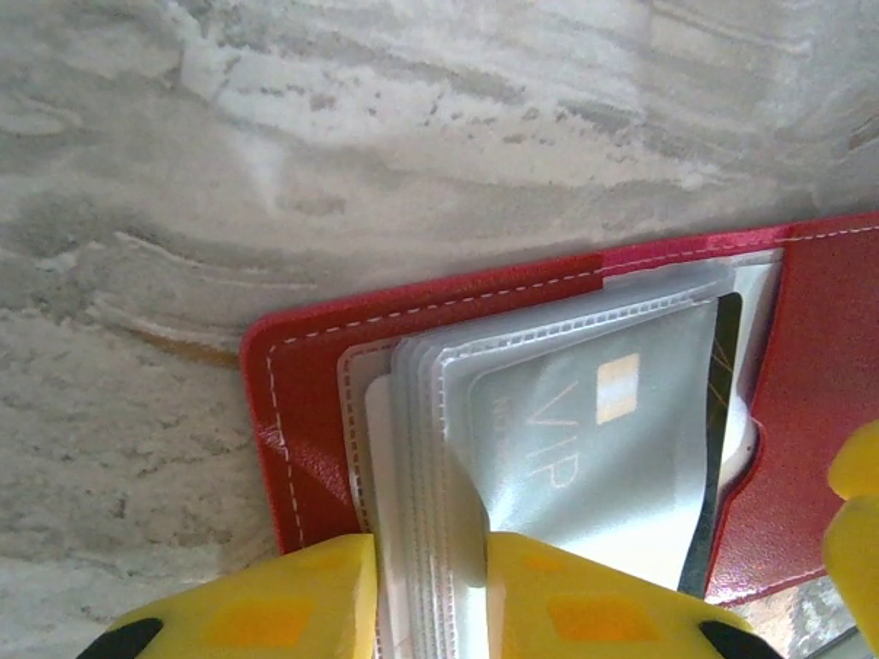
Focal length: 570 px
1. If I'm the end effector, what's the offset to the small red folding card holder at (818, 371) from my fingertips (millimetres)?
88 right, 12 up, 45 forward
